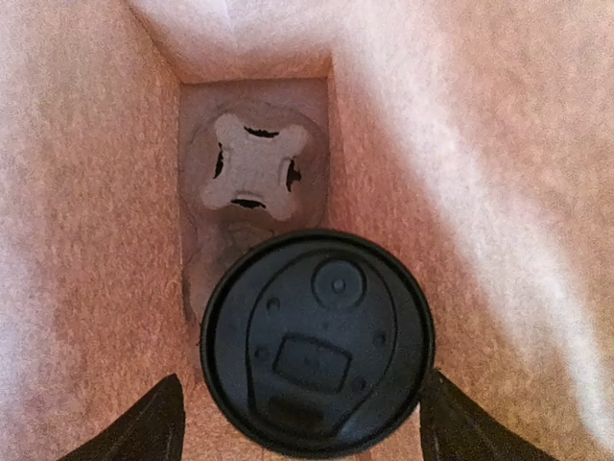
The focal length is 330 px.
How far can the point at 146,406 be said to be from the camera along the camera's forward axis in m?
0.071

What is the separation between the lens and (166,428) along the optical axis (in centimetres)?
7.7

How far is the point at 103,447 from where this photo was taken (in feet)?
0.175

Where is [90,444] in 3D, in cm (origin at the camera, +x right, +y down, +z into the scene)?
(-4.7, 4.9, 5.3)

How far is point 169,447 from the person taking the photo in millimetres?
78

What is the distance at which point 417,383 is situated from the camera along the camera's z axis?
0.296ft

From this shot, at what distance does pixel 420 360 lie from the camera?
92 millimetres

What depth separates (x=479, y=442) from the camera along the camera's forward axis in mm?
56

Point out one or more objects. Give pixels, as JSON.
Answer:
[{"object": "takeout coffee", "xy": [317, 355]}, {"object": "lid", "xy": [336, 283]}]

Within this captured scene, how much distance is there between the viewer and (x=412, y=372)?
91 mm
